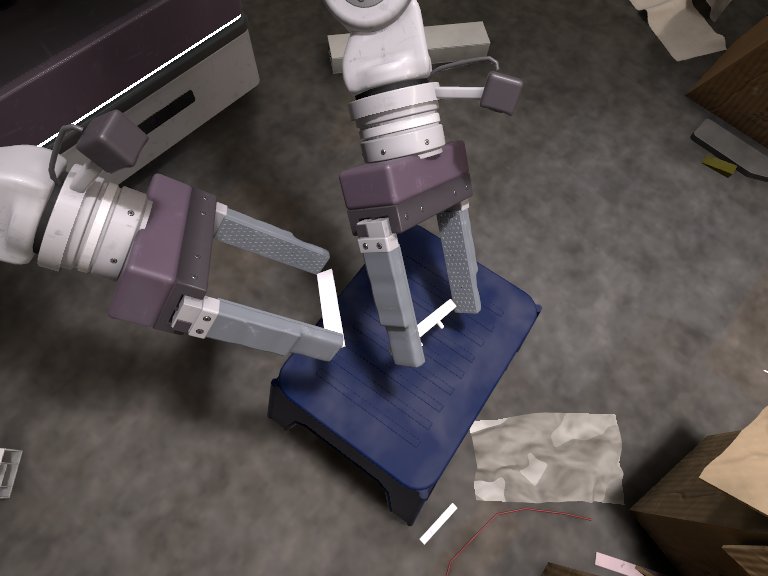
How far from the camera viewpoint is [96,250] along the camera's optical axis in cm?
30.2

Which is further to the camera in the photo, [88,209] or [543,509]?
[543,509]

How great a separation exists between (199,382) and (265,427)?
111 mm

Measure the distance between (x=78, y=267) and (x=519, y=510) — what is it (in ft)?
1.854

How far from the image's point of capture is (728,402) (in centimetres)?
69.0

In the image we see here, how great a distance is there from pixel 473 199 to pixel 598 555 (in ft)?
1.741

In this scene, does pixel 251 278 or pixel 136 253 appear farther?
pixel 251 278

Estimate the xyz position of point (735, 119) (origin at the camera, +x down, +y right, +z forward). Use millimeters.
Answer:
(-304, 635, 875)

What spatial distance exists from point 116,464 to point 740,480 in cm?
68.3

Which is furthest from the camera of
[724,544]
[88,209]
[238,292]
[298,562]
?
[238,292]

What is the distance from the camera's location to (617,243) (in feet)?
2.561

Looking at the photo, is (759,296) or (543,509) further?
(759,296)

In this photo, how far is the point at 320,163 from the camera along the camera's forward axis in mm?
809

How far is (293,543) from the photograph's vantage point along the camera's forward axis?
594 mm

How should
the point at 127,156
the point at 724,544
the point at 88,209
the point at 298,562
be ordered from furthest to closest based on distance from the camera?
the point at 298,562 → the point at 724,544 → the point at 88,209 → the point at 127,156

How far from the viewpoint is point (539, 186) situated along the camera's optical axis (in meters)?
0.815

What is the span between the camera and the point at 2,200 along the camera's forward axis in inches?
10.84

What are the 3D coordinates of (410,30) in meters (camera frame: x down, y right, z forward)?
(-0.172, 0.018, 0.324)

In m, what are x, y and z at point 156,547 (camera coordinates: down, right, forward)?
(0.313, -0.274, 0.584)

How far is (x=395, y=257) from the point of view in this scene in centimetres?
34.7

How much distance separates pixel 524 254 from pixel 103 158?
624mm

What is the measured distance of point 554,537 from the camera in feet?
2.006

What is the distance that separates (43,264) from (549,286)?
644 millimetres
